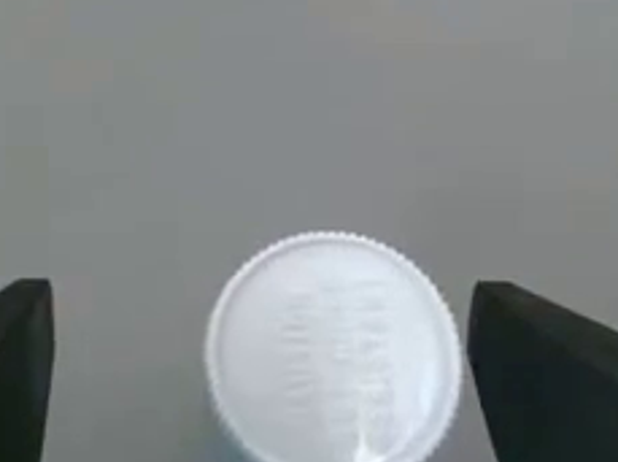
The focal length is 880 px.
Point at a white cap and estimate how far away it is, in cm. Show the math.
Location: (330, 355)
Endpoints: (206, 363), (460, 363)
Size in pixels = 460 − 206 = 254 px
Actual size ≈ 2.7 cm
Depth = focal length × actual size / size in pixels = 880 × 2.7 / 254 = 9.4 cm
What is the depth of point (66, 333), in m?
0.15
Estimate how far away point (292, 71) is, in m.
0.17
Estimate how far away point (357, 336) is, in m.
0.09
